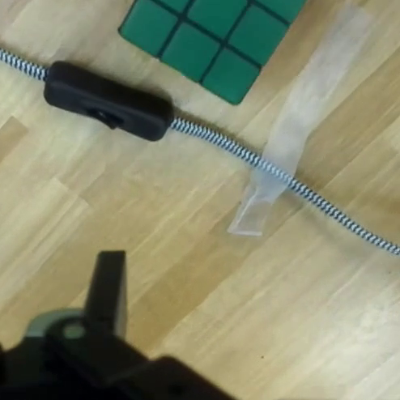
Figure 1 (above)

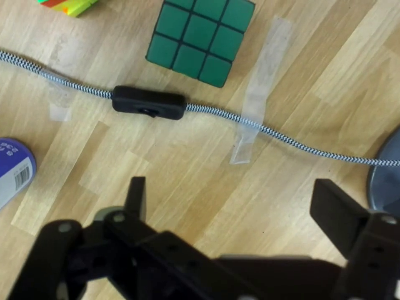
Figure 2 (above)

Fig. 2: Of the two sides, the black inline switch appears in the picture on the left.
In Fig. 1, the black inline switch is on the left.
